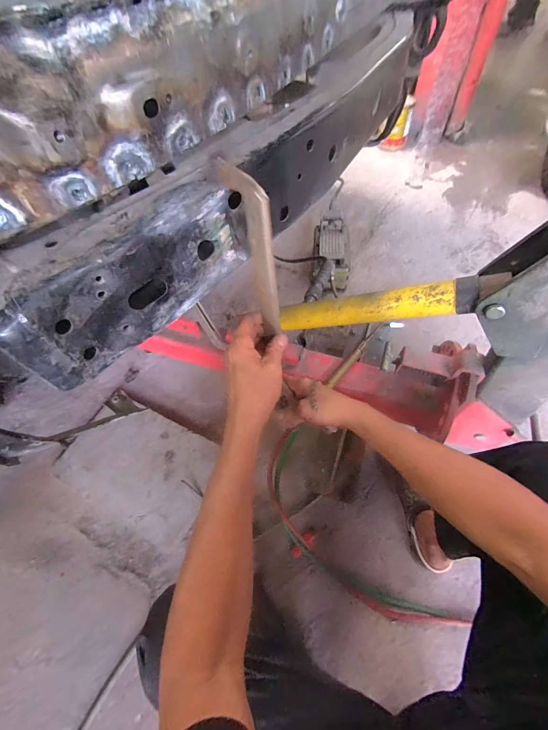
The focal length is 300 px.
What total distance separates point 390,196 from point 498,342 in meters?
1.297

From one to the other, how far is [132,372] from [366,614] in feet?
3.094

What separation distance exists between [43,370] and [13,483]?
818mm

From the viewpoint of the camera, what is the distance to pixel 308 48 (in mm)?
368

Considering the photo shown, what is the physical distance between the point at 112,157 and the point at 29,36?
0.231ft

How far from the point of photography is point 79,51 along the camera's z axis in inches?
8.15

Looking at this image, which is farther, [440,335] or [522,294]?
[440,335]

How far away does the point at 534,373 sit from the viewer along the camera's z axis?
20.20 inches

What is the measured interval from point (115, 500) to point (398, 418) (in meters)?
0.752

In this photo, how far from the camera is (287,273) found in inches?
48.53

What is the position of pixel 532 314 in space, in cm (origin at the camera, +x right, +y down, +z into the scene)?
(36.6, -7.1, 42.9)

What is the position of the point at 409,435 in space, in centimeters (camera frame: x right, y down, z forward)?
(17.2, 9.0, 38.0)

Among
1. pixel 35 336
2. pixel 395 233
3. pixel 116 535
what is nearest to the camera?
pixel 35 336

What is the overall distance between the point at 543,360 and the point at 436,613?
0.586m

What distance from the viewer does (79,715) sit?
0.582m

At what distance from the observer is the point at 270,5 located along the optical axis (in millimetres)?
302

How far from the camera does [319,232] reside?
1.169 meters

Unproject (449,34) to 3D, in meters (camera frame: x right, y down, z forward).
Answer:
(0.825, -1.548, 1.465)

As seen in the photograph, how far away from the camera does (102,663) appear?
62.6cm

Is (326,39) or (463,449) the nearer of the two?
(326,39)

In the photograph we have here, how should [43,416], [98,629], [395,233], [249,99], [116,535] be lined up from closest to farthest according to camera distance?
[249,99]
[98,629]
[116,535]
[43,416]
[395,233]

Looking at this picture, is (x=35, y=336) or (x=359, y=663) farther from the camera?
(x=359, y=663)

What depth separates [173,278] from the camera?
32.5 centimetres
